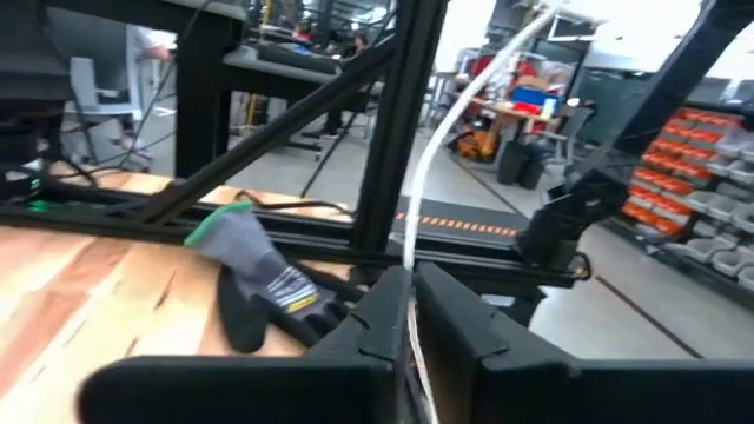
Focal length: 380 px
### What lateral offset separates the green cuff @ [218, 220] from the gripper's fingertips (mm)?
Left by 155 mm.

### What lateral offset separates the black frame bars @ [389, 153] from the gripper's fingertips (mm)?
Left by 2 mm.

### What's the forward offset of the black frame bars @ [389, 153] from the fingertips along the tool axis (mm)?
~275 mm.

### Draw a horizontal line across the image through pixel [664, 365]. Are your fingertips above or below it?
Above.

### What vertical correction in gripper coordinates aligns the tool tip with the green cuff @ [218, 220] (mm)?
Down by 65 mm.

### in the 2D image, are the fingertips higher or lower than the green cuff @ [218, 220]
Lower.

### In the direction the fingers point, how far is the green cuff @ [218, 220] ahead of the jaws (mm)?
~220 mm.

